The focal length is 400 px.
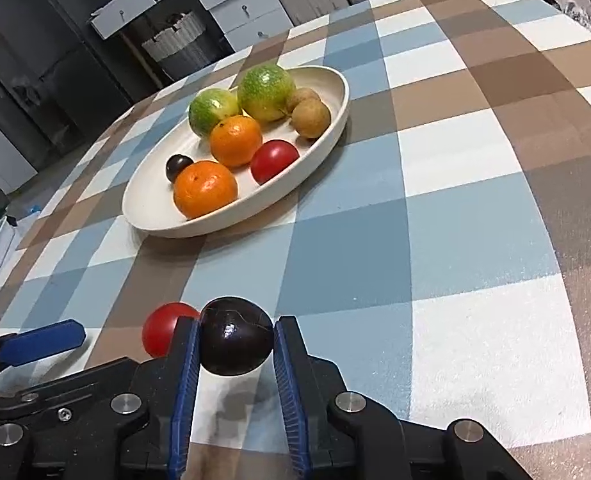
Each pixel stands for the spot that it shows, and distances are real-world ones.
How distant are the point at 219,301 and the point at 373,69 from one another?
285mm

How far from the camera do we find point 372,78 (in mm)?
322

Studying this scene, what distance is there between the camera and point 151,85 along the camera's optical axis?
2.286 m

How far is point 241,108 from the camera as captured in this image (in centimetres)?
33.2

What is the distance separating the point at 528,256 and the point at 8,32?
2.821 meters

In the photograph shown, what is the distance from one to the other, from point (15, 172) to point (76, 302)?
3.652 m

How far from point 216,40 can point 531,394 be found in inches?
94.85

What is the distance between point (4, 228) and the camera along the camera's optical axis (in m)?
0.814

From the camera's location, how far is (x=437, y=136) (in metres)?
0.231

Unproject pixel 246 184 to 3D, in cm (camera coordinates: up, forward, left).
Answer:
(4.0, 28.3, 3.5)

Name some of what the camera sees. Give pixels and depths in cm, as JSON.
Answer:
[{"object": "dark plum", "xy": [237, 344], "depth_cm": 12.2}, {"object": "plate", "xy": [319, 149], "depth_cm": 23.1}]

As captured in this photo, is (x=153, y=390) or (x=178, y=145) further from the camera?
(x=178, y=145)

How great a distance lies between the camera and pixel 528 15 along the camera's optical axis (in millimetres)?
289

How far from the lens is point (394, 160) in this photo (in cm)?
23.4

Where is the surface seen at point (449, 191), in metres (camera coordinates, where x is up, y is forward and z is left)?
(0.025, 0.197, -0.083)

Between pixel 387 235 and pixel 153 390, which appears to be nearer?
pixel 153 390

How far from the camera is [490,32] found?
0.962 feet

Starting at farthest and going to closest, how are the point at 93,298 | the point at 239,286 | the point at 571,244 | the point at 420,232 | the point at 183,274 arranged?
the point at 93,298 → the point at 183,274 → the point at 239,286 → the point at 420,232 → the point at 571,244
